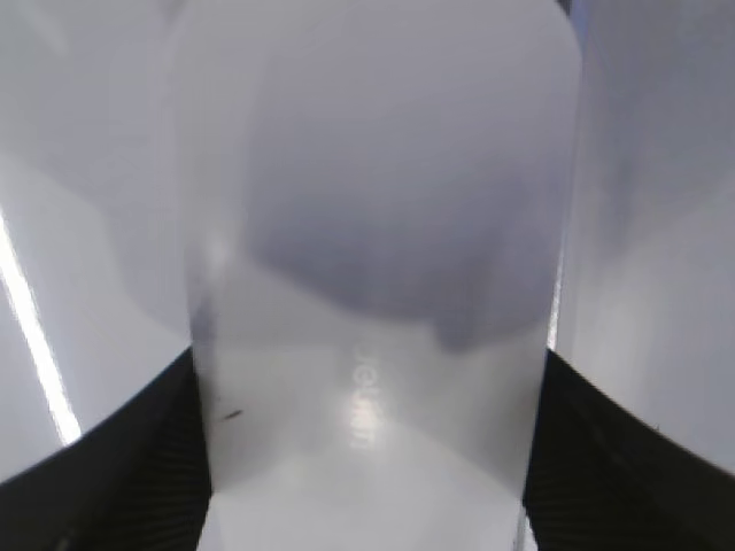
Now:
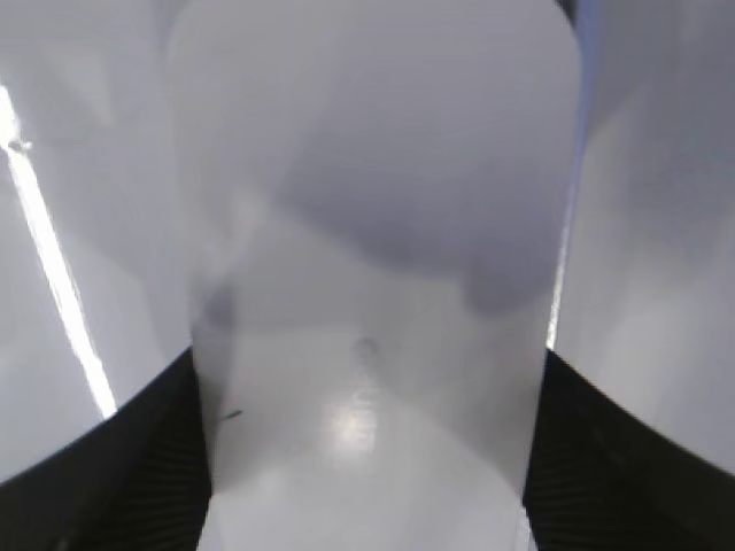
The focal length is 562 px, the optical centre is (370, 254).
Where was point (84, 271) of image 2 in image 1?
[137, 260]
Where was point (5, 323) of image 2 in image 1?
[60, 312]
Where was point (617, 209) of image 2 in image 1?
[599, 189]
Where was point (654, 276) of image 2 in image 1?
[632, 247]
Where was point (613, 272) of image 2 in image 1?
[599, 245]
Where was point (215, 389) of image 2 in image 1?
moved
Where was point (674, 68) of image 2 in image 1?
[640, 68]
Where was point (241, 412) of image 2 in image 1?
moved
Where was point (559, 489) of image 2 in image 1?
on the gripper
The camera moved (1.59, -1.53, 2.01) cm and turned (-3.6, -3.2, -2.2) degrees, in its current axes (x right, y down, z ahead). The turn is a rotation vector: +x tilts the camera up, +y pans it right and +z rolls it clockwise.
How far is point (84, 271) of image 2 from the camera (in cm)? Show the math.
Same point in image 1: (137, 260)
Lens distortion: small
With the camera's turn undone = (137, 260) rotated by (3.6, 3.2, 2.2) degrees = (173, 217)
Shift in x = 173 - 84 = 89 px
Pixels from centre = 173 - 370 = -197 px
Depth = (focal length * move right - pixels from centre * move ahead) / shift = (562 * 1.59 - (-197) * 2.01) / 89 = (893.58 - (-395.97)) / 89 = 1289.55 / 89 = 14.5 cm
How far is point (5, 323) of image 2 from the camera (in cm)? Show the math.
Same point in image 1: (60, 312)
Lens distortion: small
With the camera's turn undone = (60, 312) rotated by (3.6, 3.2, 2.2) degrees = (100, 264)
Shift in x = 100 - 5 = 95 px
Pixels from centre = 100 - 370 = -270 px
Depth = (focal length * move right - pixels from centre * move ahead) / shift = (562 * 1.59 - (-270) * 2.01) / 95 = (893.58 - (-542.7)) / 95 = 1436.28 / 95 = 15.1 cm
